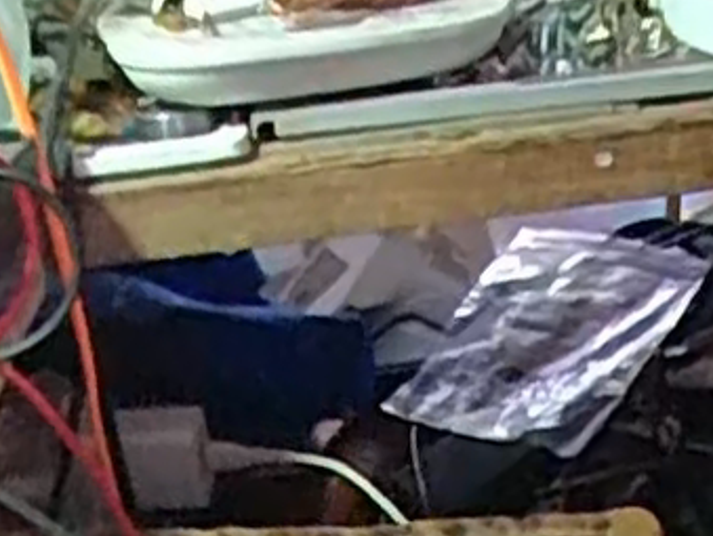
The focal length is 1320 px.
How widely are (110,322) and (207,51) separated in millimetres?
343

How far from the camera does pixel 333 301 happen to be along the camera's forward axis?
977 millimetres

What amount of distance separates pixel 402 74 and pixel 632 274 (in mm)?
418

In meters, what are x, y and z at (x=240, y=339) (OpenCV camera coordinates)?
(-0.072, 0.044, 0.823)

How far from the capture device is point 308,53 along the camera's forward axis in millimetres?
511

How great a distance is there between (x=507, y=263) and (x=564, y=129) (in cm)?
41.0

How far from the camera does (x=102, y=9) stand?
0.599 m

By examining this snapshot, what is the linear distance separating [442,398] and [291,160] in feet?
1.213

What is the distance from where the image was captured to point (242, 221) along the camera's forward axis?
1.686 feet

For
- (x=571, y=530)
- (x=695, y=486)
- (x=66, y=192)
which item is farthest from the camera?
(x=695, y=486)

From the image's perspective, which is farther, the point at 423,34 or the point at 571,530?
the point at 423,34

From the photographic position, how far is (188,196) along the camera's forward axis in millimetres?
506

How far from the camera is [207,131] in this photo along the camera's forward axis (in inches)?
20.71

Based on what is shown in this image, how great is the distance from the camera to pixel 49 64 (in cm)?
60.7

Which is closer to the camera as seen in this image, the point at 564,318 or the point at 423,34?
the point at 423,34

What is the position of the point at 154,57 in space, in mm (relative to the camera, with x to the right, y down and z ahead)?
(-80, -83, 520)

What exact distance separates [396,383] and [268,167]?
0.412m

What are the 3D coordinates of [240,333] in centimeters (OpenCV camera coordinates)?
(-7.2, 4.0, 81.9)

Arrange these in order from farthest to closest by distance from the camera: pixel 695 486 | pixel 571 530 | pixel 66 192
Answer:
pixel 695 486, pixel 66 192, pixel 571 530

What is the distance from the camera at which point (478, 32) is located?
53.4 centimetres

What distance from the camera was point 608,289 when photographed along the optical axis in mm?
894

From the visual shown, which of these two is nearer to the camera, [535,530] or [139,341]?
[535,530]

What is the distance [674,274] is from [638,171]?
0.409 metres
